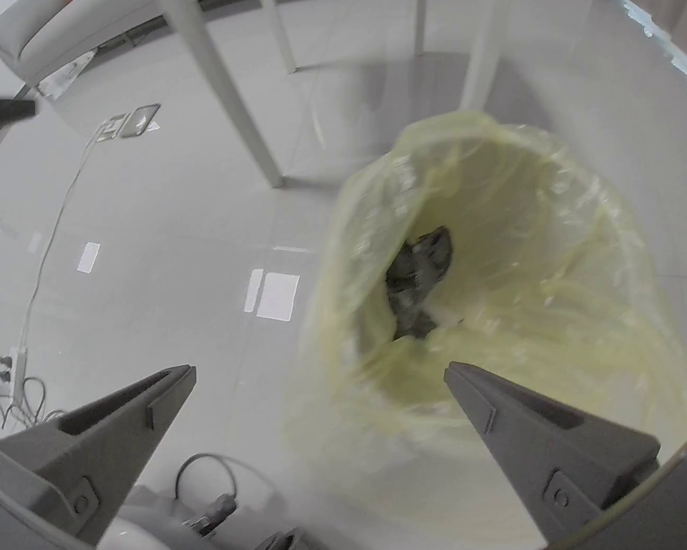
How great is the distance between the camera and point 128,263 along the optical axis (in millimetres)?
490

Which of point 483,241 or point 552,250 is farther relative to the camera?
point 483,241

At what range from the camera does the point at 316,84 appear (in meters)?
0.555

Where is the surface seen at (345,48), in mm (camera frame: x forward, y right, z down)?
(586, 18, -605)

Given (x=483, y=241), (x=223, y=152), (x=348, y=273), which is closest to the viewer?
(x=348, y=273)

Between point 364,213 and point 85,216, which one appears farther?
point 85,216

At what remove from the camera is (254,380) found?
394mm

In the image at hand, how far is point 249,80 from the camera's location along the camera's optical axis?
603 millimetres

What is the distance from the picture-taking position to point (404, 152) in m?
0.180

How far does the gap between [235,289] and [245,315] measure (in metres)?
0.051

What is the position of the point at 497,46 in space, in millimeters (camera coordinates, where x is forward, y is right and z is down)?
(219, 180, -243)

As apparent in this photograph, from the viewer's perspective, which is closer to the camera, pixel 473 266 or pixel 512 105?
pixel 473 266

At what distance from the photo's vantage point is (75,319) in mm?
469

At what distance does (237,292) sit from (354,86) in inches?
20.10

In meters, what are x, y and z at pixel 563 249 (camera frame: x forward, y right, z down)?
(0.192, 0.182, -0.015)

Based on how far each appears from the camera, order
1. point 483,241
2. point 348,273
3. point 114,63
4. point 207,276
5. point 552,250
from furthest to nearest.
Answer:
point 114,63 → point 207,276 → point 483,241 → point 552,250 → point 348,273

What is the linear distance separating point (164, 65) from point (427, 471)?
1.392 meters

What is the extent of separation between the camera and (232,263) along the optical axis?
0.453 m

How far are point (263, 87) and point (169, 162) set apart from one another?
1.022 ft

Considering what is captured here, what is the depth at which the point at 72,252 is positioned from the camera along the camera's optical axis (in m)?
0.529

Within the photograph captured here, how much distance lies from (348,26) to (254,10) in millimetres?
525

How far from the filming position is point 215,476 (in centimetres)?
35.8

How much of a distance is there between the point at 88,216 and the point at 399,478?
913mm
